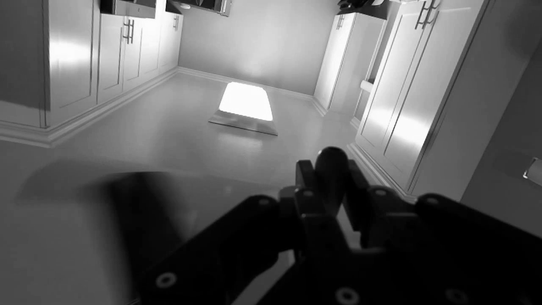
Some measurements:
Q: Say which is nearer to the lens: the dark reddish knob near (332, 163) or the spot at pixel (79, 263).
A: The dark reddish knob near (332, 163)
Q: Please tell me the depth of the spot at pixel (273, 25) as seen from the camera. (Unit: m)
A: 4.1 meters
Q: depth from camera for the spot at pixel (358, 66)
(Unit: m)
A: 3.6 meters
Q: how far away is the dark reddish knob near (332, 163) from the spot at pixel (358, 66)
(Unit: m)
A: 3.7 meters
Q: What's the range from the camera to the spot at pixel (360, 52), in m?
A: 3.5 meters
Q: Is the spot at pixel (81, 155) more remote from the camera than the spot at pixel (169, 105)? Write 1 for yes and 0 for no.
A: 0
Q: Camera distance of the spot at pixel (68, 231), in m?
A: 1.0 meters
